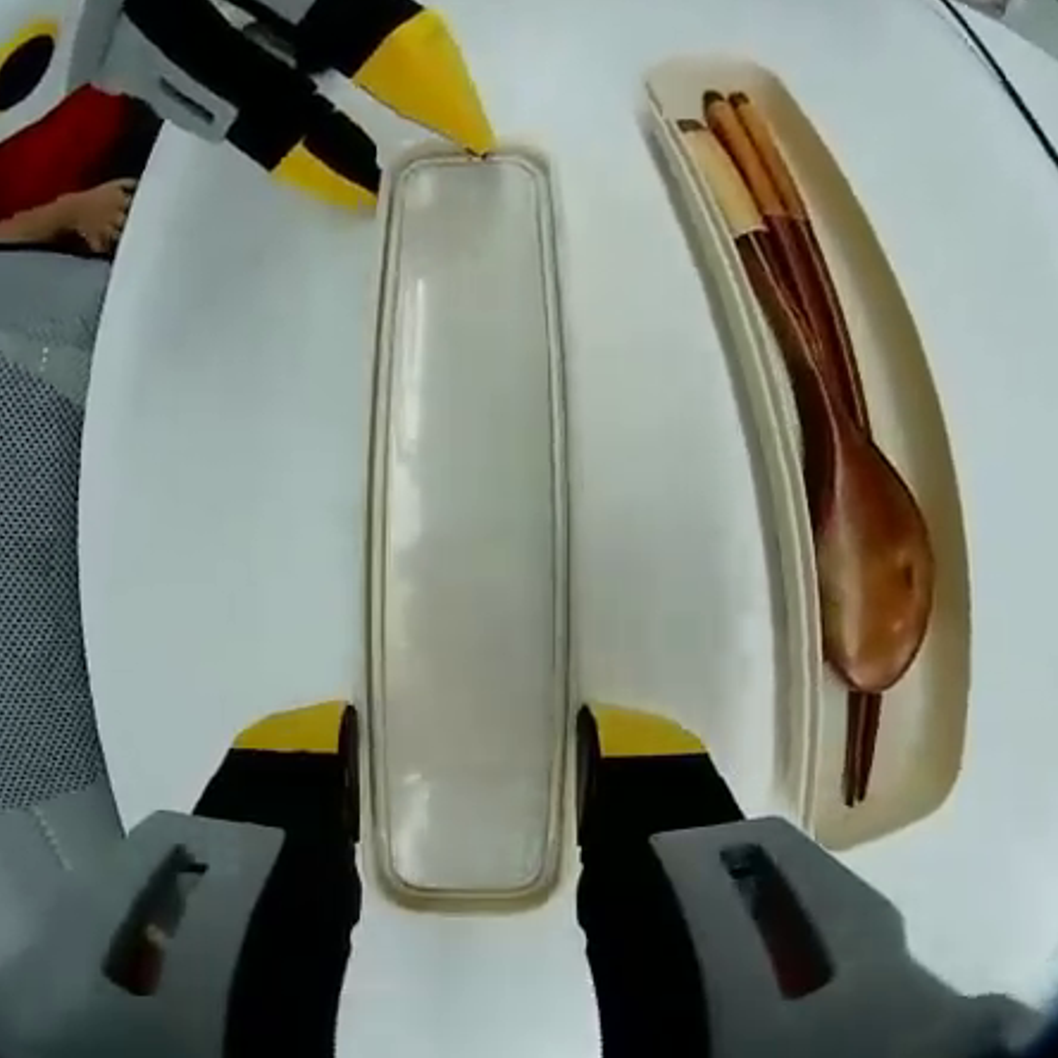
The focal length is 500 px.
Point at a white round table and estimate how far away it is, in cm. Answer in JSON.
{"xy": [220, 453], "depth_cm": 16.5}
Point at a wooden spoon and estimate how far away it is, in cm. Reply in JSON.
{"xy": [870, 573], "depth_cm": 8.9}
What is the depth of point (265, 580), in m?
0.15
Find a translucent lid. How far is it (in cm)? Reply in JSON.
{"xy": [468, 501], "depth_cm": 13.6}
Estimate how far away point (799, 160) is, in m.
0.11
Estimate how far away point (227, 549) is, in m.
0.16
